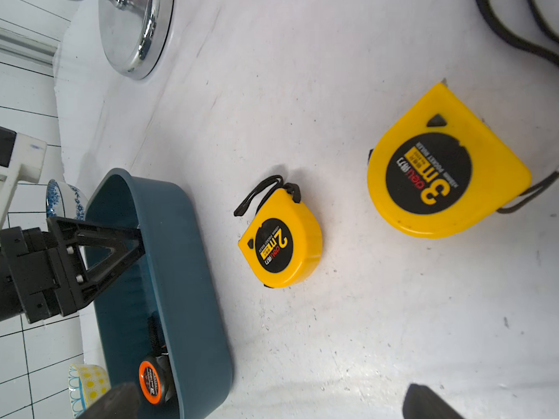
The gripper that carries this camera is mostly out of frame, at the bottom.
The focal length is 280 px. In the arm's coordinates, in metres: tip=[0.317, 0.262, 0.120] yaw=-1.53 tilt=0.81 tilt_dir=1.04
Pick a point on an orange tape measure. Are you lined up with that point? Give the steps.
Orange tape measure: pixel (151, 380)
Spot straight below the gripper: (383, 321)
Offset right in the image ≈ -0.238 m
Offset up in the image ≈ -0.108 m
Image right, in the arm's axes = (cos(yaw), sin(yaw)) = (cos(-1.53), sin(-1.53)) = (0.041, -0.999)
Image up, in the arm's axes = (-sin(yaw), cos(yaw)) = (0.999, 0.041)
Move = offset right × image right + offset up × image up = -0.238 × (0.041, -0.999) + (-0.108) × (0.999, 0.041) = (-0.118, 0.233) m
Target = tip + move = (0.317, 0.262) + (-0.118, 0.233) = (0.199, 0.495) m
Distance to move = √((-0.118)² + 0.233²) = 0.261 m
Lined up (within 0.02 m)? 0.261 ≥ 0.02, so no
